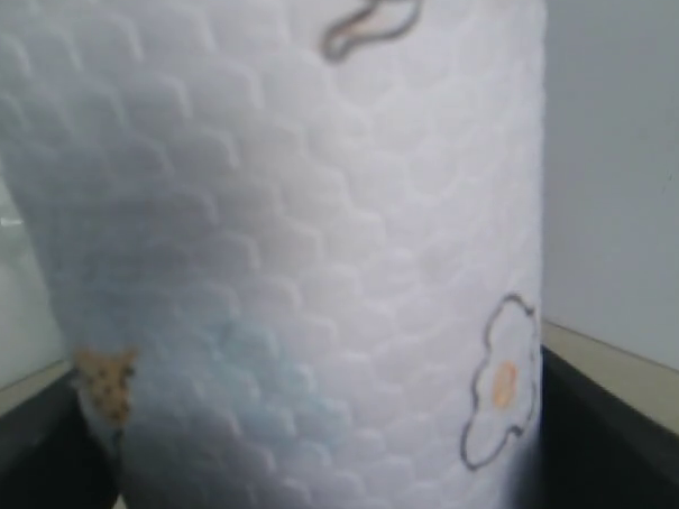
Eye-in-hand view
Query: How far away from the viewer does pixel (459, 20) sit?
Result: about 2.2 inches
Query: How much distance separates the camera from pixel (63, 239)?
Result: about 2.4 inches
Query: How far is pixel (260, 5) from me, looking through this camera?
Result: about 1.9 inches
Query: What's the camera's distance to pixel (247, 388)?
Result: about 2.4 inches
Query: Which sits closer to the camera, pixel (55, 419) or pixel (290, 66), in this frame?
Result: pixel (290, 66)
